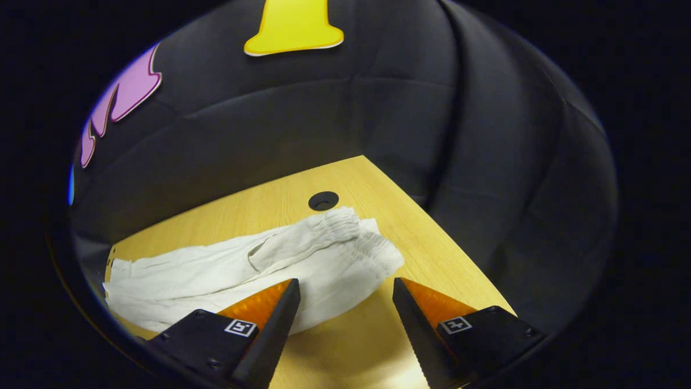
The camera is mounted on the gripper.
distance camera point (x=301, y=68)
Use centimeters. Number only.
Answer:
20.9
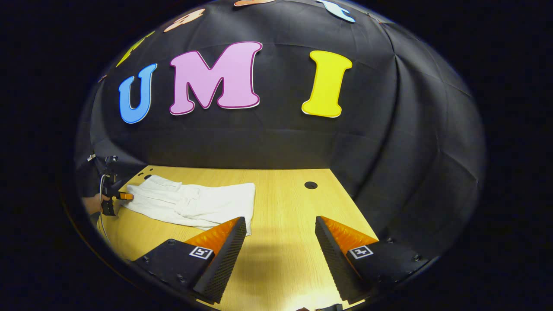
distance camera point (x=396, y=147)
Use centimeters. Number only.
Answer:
43.9
